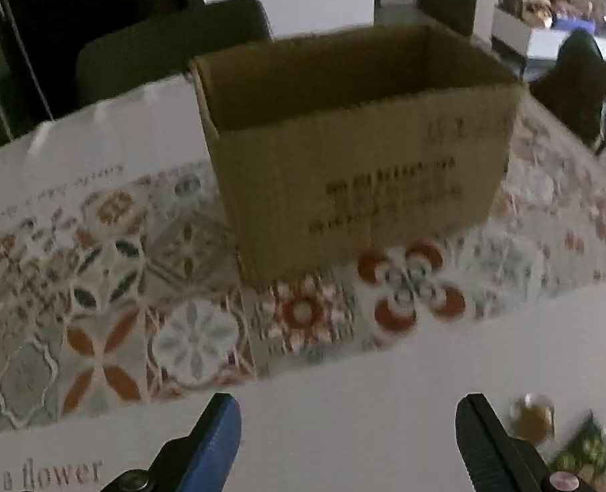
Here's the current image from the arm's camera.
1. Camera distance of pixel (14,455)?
~25 centimetres
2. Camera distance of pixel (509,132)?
~28 centimetres
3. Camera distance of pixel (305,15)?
~132 centimetres
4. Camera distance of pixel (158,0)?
~126 centimetres
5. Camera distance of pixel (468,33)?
~251 centimetres
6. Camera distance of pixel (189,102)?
~59 centimetres
